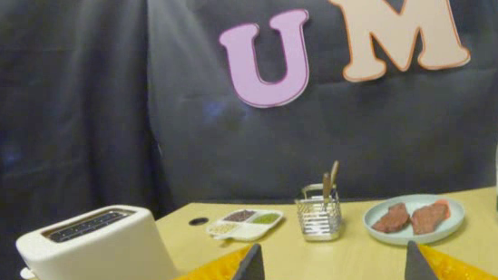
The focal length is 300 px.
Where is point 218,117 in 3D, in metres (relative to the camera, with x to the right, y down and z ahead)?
(-0.111, -0.085, 1.042)

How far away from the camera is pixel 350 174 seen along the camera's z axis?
2.819 ft

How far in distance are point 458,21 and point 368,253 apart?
74.5 cm

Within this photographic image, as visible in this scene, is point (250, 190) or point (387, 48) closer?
point (387, 48)

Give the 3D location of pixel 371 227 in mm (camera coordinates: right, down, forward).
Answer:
(235, 205, 537)

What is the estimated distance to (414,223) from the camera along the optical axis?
48.4cm

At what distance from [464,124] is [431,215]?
0.376 meters

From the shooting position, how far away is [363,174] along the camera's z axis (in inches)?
32.98

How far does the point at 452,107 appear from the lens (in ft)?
2.212

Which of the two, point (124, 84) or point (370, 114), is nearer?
point (370, 114)

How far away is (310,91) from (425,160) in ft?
1.380

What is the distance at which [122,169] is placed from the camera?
3.230 ft

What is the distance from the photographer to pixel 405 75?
730 mm

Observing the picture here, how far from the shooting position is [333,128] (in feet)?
2.840

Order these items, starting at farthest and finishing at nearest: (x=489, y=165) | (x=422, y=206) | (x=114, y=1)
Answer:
1. (x=114, y=1)
2. (x=489, y=165)
3. (x=422, y=206)

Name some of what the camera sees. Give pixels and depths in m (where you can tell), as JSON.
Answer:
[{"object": "cream toaster", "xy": [97, 254]}, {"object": "small divided dish", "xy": [245, 223], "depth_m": 0.706}]

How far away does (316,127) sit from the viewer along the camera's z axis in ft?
2.922

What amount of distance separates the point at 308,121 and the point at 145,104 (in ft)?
2.076
